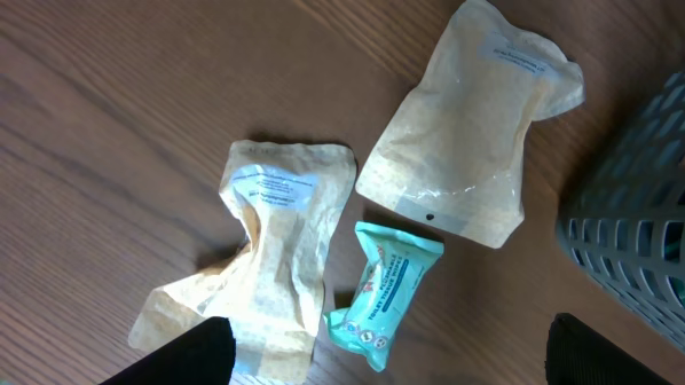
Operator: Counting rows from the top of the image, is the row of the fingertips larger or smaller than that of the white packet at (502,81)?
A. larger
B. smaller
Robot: A
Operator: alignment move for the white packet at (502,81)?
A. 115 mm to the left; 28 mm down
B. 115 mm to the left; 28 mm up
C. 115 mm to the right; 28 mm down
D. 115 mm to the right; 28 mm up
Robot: D
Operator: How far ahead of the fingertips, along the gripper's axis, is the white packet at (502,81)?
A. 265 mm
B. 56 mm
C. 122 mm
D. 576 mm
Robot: A
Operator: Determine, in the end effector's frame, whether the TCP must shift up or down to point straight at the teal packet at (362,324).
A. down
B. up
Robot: A
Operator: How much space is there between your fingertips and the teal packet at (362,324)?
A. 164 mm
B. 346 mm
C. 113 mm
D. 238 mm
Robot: D
